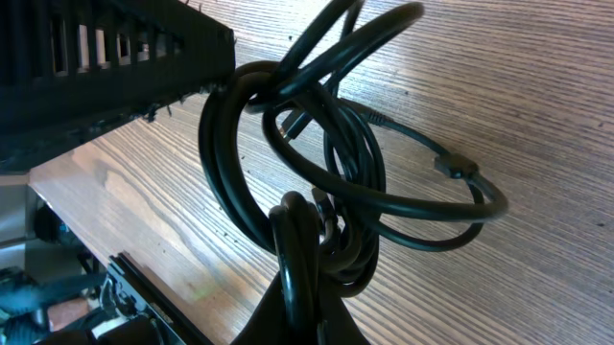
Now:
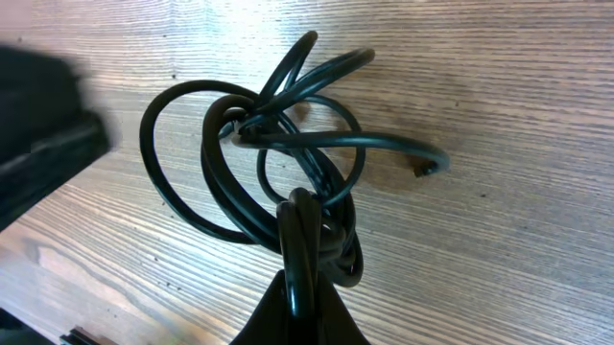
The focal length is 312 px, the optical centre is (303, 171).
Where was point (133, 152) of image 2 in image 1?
hidden
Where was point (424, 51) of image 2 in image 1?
[579, 62]
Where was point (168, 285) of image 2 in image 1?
[225, 235]
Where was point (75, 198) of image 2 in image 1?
[156, 134]
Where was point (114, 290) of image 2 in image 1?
[170, 227]
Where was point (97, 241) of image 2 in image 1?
[166, 178]
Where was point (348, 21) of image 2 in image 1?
[499, 17]
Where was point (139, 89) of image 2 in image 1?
[251, 43]
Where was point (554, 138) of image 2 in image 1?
out of view
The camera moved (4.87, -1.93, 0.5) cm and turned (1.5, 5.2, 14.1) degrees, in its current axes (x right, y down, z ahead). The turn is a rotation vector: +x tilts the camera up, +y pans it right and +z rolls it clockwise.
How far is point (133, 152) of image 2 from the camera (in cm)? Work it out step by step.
In image 1: hidden, so can't triangulate
Estimated depth ≈ 31.3 cm
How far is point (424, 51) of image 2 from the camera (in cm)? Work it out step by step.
In image 1: (579, 62)
Lens distortion: small
With the camera's turn undone = (579, 62) rotated by (-1.5, -5.2, -14.1) degrees = (500, 22)
Shift in x = 500 - 424 = 76 px
Pixels from centre = 500 - 303 = 197 px
Depth = (focal length · move right - pixels from centre · move ahead) / shift = (312 · 4.87 - 197 · 0.5) / 76 = (1519.44 - 98.5) / 76 = 1420.94 / 76 = 18.7 cm
